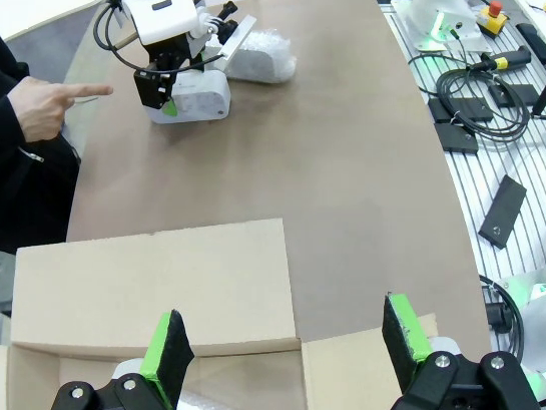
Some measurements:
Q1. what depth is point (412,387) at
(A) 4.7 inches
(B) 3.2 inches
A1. (B) 3.2 inches

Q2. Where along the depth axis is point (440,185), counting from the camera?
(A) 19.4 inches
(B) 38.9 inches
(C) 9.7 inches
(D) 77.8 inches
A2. (A) 19.4 inches

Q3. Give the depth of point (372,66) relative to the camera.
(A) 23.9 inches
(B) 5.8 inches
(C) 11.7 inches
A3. (A) 23.9 inches

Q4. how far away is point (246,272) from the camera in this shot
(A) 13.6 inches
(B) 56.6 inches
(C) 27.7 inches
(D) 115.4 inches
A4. (A) 13.6 inches

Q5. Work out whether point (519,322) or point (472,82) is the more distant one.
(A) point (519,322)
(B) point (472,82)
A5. (B) point (472,82)

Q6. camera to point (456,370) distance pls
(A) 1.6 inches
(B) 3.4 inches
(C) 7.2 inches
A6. (B) 3.4 inches

